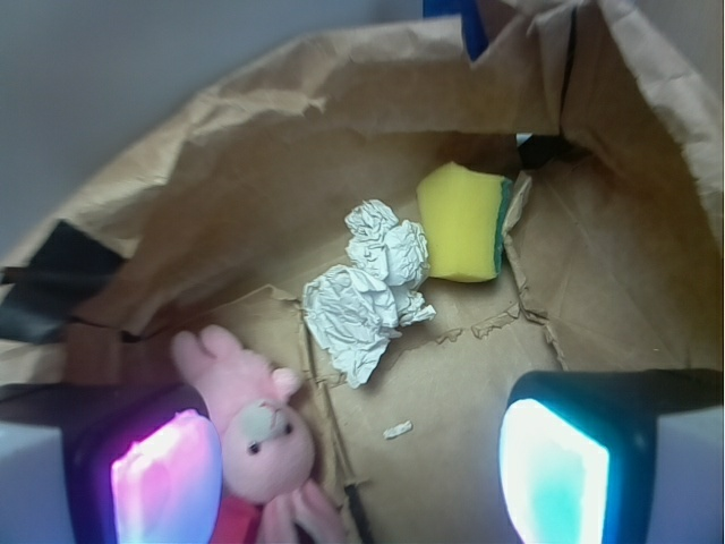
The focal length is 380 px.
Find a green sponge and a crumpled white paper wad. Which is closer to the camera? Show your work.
Green sponge: pixel (460, 222), depth ≈ 16.8 cm
Crumpled white paper wad: pixel (369, 287), depth ≈ 14.1 cm
Comparison: 14.1 < 16.8
Closer: crumpled white paper wad
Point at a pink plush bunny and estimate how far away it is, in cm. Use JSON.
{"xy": [264, 438], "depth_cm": 14.0}
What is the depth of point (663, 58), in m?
0.092
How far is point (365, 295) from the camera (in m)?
0.142
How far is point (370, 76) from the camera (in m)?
0.138
